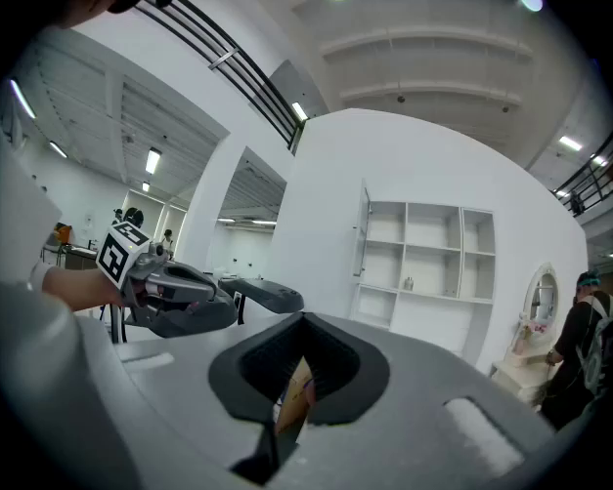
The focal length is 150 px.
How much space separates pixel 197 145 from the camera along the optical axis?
5.050ft

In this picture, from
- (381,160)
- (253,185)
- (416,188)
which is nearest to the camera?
(416,188)

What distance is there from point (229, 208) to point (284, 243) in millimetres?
3640

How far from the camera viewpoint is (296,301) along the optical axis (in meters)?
1.057

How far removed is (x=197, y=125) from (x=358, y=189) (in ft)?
6.493

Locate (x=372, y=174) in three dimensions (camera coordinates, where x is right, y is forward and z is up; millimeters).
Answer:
(657, 1311, 699)

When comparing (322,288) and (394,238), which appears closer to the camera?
(394,238)

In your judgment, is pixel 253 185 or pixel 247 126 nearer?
pixel 247 126

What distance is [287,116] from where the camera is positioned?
6.025ft

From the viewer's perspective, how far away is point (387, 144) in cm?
128.3

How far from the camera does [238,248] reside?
5776 millimetres

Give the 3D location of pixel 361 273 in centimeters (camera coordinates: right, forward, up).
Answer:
(38.1, 98.5, -20.1)

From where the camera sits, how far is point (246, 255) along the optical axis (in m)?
5.456

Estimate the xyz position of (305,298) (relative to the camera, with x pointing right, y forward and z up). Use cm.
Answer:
(-0.9, 141.3, -52.7)

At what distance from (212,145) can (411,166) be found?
233.6 centimetres

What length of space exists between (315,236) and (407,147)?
4.392 ft

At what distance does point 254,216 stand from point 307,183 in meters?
3.161

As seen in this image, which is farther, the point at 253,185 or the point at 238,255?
the point at 238,255

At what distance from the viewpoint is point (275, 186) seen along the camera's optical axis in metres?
2.454

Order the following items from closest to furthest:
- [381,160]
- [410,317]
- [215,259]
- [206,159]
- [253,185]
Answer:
1. [410,317]
2. [381,160]
3. [206,159]
4. [253,185]
5. [215,259]

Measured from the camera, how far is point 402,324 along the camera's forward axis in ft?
3.127

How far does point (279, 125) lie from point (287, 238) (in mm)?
1647

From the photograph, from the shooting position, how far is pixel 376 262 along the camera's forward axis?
1091 mm
